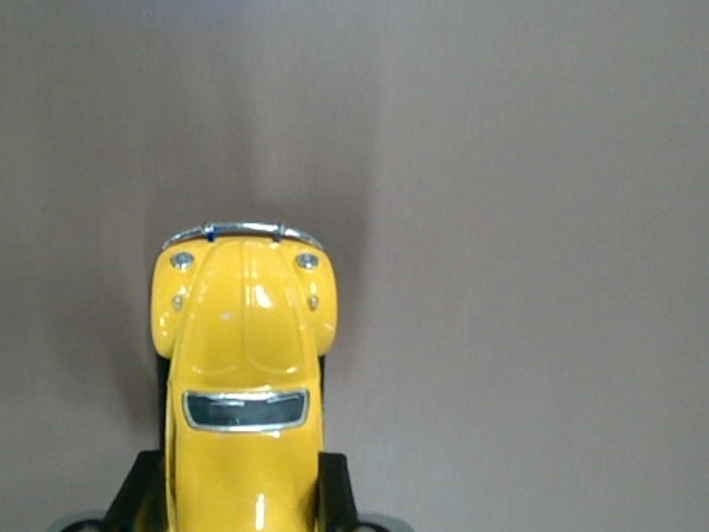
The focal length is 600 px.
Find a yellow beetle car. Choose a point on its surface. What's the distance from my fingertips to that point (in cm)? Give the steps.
Where the fingertips would meet: at (245, 487), depth: about 16.4 cm
Yellow beetle car: at (244, 290), depth: about 14.4 cm
Forward = object depth - fingertip depth = 14.4 - 16.4 = -2.0 cm
Right of the fingertips: about 0.1 cm
Down from the fingertips: about -5.5 cm
Total distance = sqrt(forward^2 + right^2 + down^2) = sqrt((-2.0)^2 + 0.1^2 + (-5.5)^2) = 5.9 cm
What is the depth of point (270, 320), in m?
0.144
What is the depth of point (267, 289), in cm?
14.5
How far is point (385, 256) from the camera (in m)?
0.170
